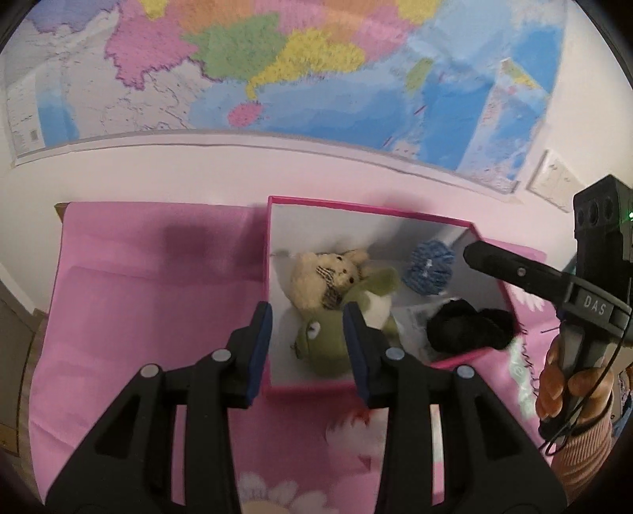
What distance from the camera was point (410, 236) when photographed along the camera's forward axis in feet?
0.963

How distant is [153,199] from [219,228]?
0.112m

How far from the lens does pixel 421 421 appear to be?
0.153 feet

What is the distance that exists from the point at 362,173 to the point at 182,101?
0.222 metres

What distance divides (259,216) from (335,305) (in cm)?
13.9

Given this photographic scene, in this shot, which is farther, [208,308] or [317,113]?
[208,308]

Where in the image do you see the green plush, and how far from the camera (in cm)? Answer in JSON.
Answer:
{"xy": [336, 336], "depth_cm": 20.1}

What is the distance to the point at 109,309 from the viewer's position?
217mm

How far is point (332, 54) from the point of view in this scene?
0.569ft

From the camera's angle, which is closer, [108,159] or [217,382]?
[217,382]

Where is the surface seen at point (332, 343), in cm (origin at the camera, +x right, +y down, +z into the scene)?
(2.2, 8.1, 19.7)

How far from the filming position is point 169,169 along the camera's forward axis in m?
0.255

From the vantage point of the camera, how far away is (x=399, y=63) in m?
0.176

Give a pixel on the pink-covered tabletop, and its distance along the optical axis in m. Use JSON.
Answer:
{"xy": [139, 284], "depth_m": 0.253}

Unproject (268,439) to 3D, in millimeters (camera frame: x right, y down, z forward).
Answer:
(-35, 174, 170)

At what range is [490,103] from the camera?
193mm

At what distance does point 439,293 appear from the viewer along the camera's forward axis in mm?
287

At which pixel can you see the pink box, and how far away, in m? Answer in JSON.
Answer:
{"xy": [449, 223], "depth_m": 0.281}

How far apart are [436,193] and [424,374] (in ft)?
0.981
